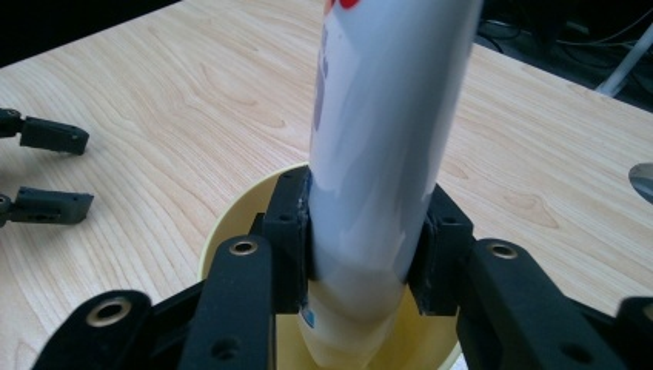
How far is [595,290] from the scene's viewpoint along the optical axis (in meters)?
0.20

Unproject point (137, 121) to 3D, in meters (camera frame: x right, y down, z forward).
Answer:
(-0.170, -0.058, 0.301)

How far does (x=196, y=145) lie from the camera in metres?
0.28

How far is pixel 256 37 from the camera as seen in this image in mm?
385

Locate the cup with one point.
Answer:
(231,224)

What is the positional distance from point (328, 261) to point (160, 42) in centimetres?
40.5

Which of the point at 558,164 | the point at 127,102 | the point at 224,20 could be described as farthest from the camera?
the point at 224,20

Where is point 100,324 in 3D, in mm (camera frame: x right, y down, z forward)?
(-36, 23, 54)

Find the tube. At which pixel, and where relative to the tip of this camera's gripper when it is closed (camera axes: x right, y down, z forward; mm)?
(385, 147), offset (1, -13, -56)

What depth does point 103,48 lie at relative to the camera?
14.87 inches

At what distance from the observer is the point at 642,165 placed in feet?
0.85

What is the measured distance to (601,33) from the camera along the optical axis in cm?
150.0

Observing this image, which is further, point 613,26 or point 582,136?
point 613,26

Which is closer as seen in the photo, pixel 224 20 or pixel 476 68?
pixel 476 68

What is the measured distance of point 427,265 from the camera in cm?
7.9

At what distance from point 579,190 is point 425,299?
233mm

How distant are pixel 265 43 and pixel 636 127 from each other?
1.191 feet

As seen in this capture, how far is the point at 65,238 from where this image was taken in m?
0.23

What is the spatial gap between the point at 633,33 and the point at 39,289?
6.445 ft
